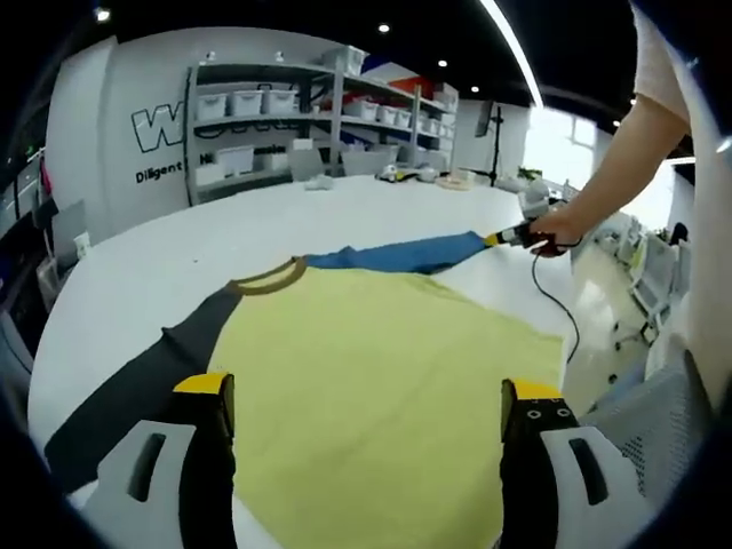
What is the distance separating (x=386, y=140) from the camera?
3.63 m

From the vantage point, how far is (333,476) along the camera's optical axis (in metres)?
0.13

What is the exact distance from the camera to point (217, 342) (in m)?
0.23

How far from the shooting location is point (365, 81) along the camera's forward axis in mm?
2187

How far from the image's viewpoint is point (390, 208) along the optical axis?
74.8cm

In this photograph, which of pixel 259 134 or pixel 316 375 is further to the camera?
pixel 259 134

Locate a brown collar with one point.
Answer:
[270,278]

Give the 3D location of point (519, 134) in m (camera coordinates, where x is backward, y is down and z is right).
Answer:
(-4.101, -3.191, 3.409)

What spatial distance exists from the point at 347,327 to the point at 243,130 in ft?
9.02

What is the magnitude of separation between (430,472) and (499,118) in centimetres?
234.5

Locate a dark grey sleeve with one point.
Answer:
(150, 379)

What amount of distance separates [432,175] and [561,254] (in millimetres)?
1068

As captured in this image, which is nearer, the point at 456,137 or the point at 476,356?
the point at 476,356

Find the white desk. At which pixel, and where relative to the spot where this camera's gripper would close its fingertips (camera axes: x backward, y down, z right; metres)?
(229, 236), offset (-0.381, -0.141, -0.334)

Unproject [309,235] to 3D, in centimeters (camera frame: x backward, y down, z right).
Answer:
(-52.2, -8.6, -13.5)

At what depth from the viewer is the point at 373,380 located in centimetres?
21.9

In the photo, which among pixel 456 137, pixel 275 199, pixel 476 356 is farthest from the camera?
pixel 456 137

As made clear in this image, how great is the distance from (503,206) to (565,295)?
31.27 inches

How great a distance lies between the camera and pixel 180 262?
387 mm

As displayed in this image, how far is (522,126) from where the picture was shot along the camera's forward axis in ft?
13.08
